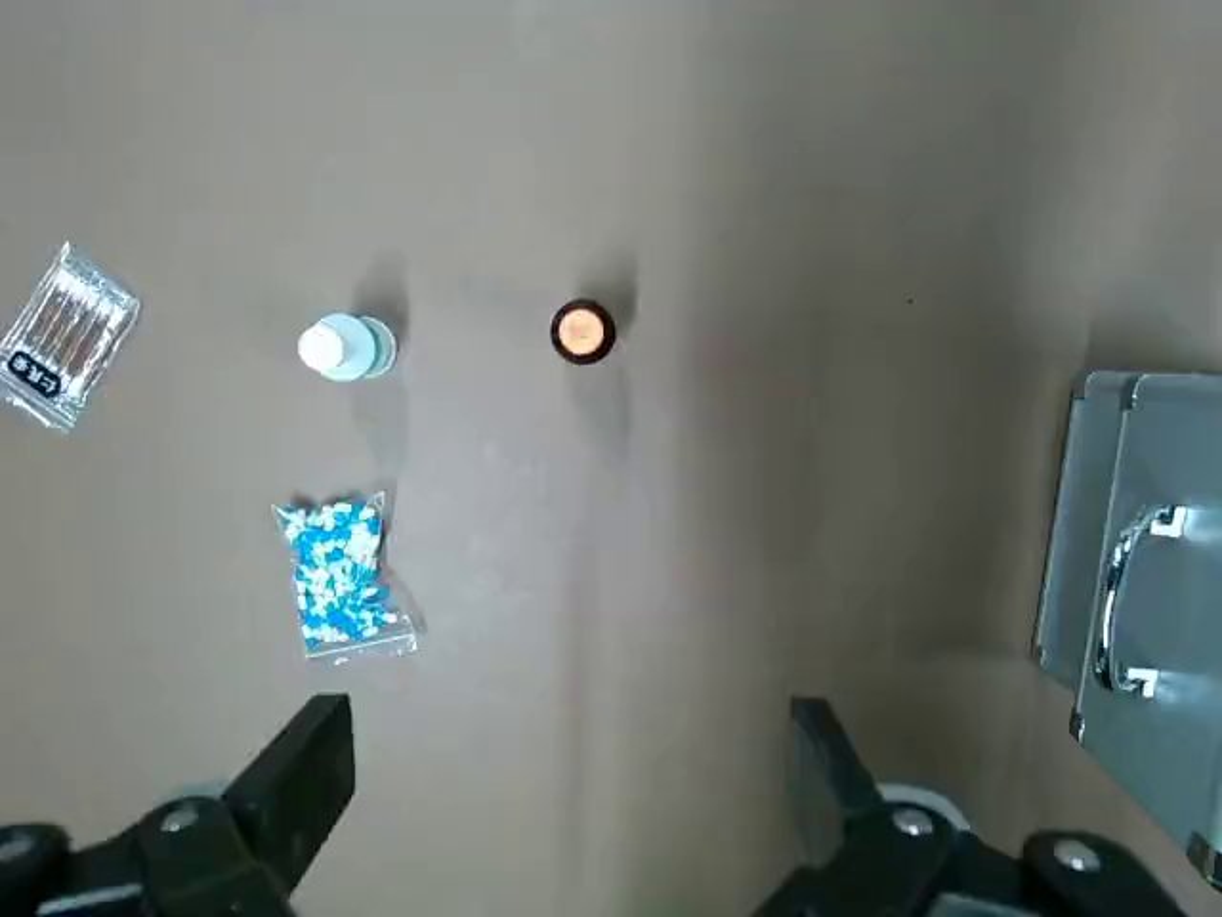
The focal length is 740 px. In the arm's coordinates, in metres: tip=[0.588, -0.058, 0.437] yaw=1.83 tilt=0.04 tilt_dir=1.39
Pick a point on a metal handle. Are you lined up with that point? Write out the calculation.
Metal handle: pixel (1165, 520)
Where the gripper would land: (595, 455)
Gap right in the picture: about 0.311 m
Gap up in the picture: about -0.014 m
Picture right, in the arm's axes = (cos(yaw), sin(yaw)) = (cos(1.83), sin(1.83)) = (-0.256, 0.967)
Picture up, in the arm's axes = (-sin(yaw), cos(yaw)) = (-0.967, -0.256)
Move = gap right * picture right + gap up * picture up = 0.311 * (-0.256, 0.967) + (-0.014) * (-0.967, -0.256) = (-0.066, 0.304) m
Target = tip + move = (0.588, -0.058) + (-0.066, 0.304) = (0.522, 0.246) m
Distance to move = sqrt((-0.066)^2 + 0.304^2) = 0.311 m
Lined up (within 0.02 m)? 0.311 >= 0.02, so no
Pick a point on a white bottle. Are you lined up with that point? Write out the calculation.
White bottle: pixel (346, 348)
Where the gripper would land: (595, 455)
Gap right in the picture: about -0.162 m
Gap up in the picture: about 0.082 m
Picture right, in the arm's axes = (cos(yaw), sin(yaw)) = (cos(1.83), sin(1.83)) = (-0.256, 0.967)
Picture up, in the arm's axes = (-sin(yaw), cos(yaw)) = (-0.967, -0.256)
Move = gap right * picture right + gap up * picture up = -0.162 * (-0.256, 0.967) + 0.082 * (-0.967, -0.256) = (-0.038, -0.178) m
Target = tip + move = (0.588, -0.058) + (-0.038, -0.178) = (0.550, -0.236) m
Distance to move = sqrt((-0.038)^2 + (-0.178)^2) = 0.182 m
Lined up (within 0.02 m)? 0.182 >= 0.02, so no
